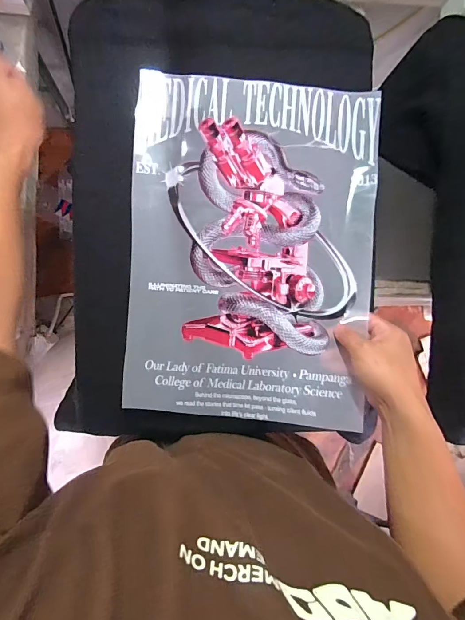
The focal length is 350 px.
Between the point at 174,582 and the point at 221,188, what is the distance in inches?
16.54

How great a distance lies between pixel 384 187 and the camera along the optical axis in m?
0.61

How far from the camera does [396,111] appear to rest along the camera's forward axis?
573 millimetres

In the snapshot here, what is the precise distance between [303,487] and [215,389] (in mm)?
166

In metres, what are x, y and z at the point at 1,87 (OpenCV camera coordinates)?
(-0.254, -0.245, 0.365)

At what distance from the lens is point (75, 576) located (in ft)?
0.56

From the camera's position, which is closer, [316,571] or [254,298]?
[316,571]

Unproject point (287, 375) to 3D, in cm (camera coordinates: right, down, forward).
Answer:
(7.1, 8.6, 47.8)

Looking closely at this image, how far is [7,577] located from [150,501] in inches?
3.68

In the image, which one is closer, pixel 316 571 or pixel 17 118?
pixel 316 571

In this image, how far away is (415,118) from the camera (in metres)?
0.57

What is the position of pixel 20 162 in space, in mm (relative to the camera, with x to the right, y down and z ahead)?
(-229, -159, 359)

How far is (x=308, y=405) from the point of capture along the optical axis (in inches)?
18.55

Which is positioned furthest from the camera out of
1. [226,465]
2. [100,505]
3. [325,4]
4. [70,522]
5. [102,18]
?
[325,4]

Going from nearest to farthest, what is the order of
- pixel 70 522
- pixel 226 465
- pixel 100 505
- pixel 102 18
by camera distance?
pixel 70 522, pixel 100 505, pixel 226 465, pixel 102 18

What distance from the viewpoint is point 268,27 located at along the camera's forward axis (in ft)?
1.63

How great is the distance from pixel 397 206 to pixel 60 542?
2.072 ft

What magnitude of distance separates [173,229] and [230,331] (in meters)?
0.16

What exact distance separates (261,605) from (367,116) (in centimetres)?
54.4

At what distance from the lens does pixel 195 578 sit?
0.20 m

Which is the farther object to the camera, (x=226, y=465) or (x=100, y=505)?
(x=226, y=465)

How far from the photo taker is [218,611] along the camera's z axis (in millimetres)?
184

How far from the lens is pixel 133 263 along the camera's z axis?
45.3 cm
